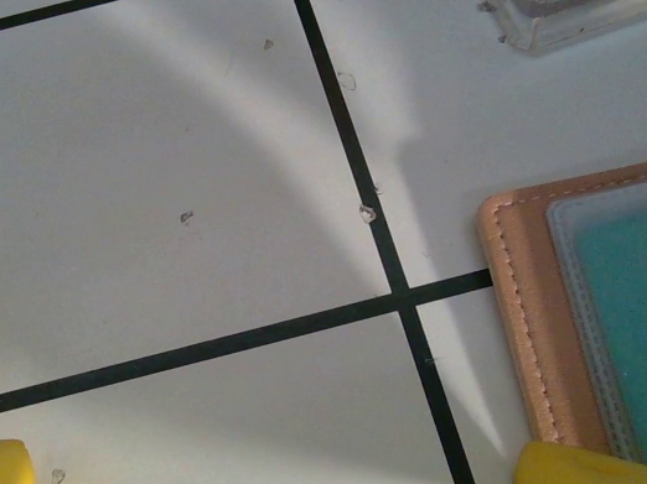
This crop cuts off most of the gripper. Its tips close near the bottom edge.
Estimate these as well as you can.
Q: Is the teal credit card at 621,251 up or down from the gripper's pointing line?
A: up
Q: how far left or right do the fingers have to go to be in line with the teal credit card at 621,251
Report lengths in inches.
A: right: 2.8 in
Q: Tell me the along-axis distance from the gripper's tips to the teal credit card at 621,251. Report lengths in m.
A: 0.023 m
